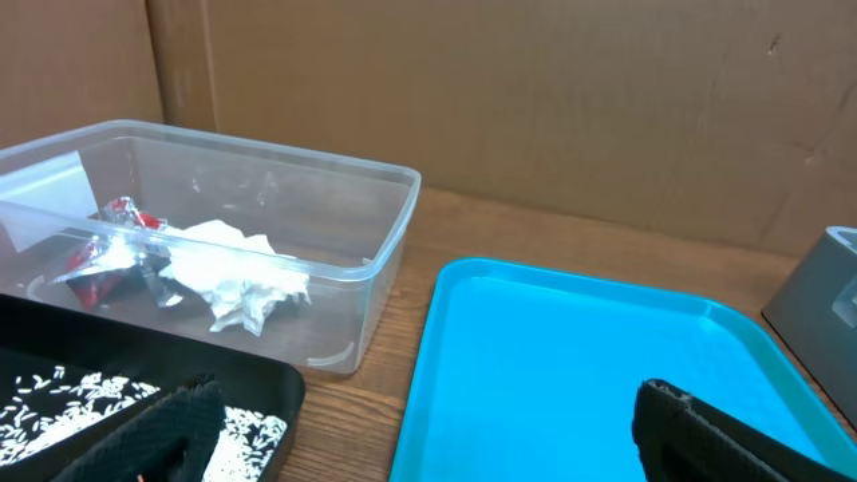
Q1. Which way, and how far, should the hand shift sideways to be centered on the black tray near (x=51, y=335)?
a: 24.2 cm to the left b: 24.2 cm to the right
A1. a

Q2. find the forward offset of the black tray from the fingertips along the approach axis
a: 8.2 cm b: 15.0 cm
A2. b

